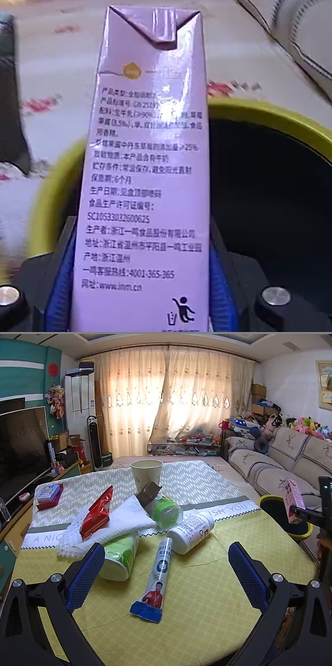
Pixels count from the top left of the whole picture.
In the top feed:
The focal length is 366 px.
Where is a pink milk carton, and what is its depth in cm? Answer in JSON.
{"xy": [143, 177], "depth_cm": 11.0}
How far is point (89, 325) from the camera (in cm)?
9.0
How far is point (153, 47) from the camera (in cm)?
13.2
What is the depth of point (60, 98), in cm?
123.2
